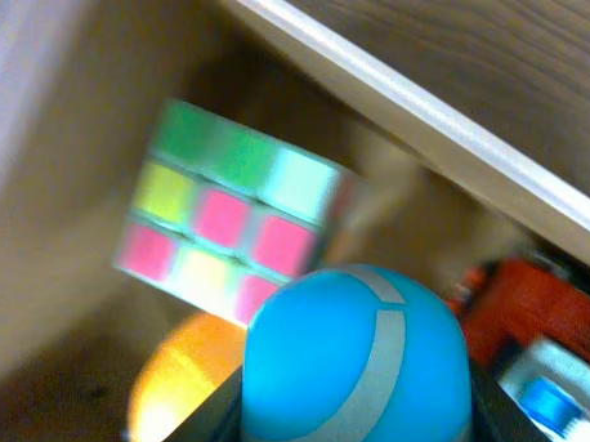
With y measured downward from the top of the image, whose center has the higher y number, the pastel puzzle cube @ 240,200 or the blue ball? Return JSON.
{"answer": "the blue ball"}
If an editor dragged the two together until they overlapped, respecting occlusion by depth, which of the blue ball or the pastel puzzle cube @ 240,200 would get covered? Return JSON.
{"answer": "the pastel puzzle cube"}
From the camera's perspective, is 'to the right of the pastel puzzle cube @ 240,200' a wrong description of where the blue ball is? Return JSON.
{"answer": "no"}
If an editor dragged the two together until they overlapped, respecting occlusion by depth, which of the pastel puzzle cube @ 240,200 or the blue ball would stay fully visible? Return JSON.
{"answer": "the blue ball"}
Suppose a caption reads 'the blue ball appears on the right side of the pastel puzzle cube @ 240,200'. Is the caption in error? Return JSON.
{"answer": "no"}
